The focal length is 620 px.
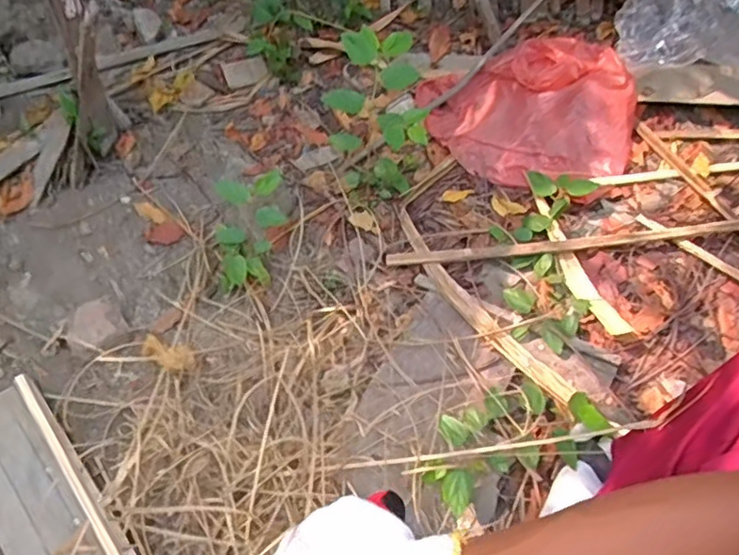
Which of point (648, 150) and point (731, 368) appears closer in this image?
point (731, 368)

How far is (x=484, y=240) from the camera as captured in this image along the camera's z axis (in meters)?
1.014

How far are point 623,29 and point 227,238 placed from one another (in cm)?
84.7

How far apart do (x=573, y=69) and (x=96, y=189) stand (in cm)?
88.0

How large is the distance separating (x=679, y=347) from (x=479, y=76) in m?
0.637

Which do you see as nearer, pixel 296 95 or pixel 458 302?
pixel 458 302

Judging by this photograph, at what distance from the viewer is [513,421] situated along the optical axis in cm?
80.9

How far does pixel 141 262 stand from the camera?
999 mm

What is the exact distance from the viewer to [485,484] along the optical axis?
79.3cm

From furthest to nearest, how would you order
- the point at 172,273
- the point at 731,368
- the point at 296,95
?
the point at 296,95 → the point at 172,273 → the point at 731,368

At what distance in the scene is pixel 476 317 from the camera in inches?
35.57

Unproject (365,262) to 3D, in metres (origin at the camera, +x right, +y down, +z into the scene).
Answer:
(-0.006, -0.024, 0.998)

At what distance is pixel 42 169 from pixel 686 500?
104.8cm

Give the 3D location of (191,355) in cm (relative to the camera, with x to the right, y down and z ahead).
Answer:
(-24.9, 10.8, 89.9)

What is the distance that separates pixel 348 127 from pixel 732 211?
69.9cm

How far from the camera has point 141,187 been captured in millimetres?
1085

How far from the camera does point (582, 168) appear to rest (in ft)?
3.631

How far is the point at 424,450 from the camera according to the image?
2.581ft

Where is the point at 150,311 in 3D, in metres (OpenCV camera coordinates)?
(-0.321, 0.049, 0.944)

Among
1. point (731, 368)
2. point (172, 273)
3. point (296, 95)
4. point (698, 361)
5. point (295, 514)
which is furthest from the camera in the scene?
point (296, 95)

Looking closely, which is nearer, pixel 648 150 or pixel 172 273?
pixel 172 273

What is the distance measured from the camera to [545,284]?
0.945 meters

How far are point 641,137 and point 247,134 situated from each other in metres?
0.739
